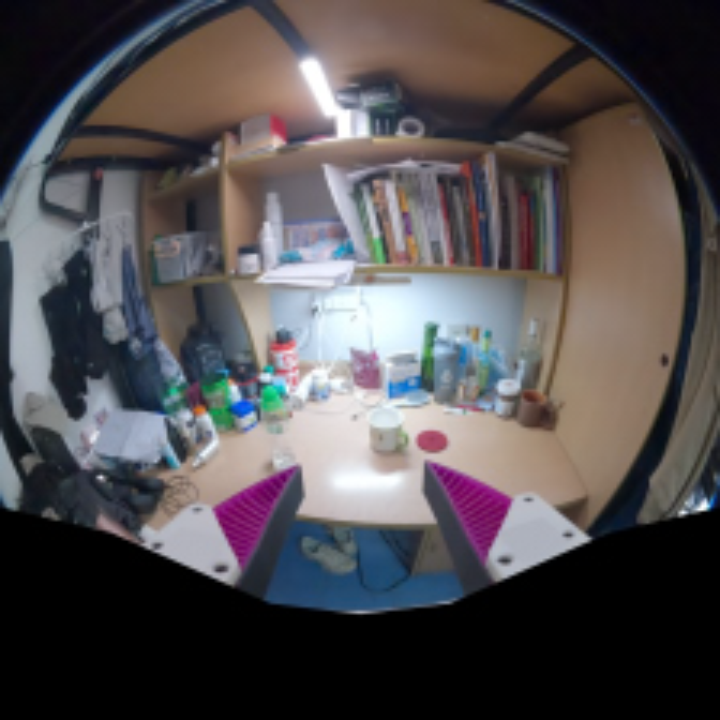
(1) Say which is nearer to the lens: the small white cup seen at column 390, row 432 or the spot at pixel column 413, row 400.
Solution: small white cup seen at column 390, row 432
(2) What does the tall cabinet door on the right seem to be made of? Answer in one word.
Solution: Wood
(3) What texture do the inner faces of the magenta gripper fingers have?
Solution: Ridged, with parallel ribs
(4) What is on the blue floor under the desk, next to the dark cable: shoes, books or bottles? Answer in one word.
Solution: Shoes
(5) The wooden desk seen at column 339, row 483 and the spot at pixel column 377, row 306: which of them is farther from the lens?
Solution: spot at pixel column 377, row 306
